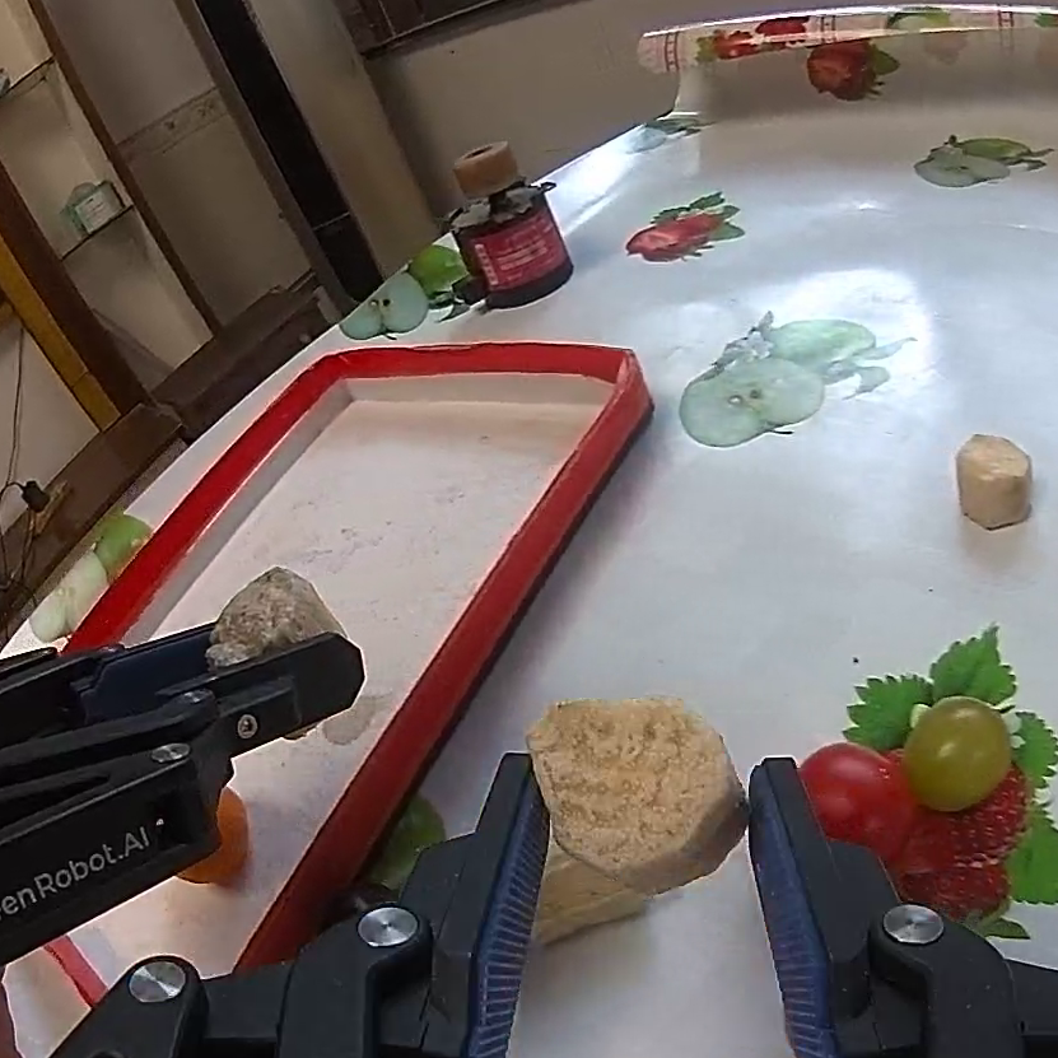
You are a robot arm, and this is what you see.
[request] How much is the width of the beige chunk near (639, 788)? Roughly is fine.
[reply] 27mm
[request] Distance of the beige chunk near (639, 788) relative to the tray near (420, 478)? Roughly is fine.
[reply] 252mm
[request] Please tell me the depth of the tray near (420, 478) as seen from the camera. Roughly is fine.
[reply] 330mm
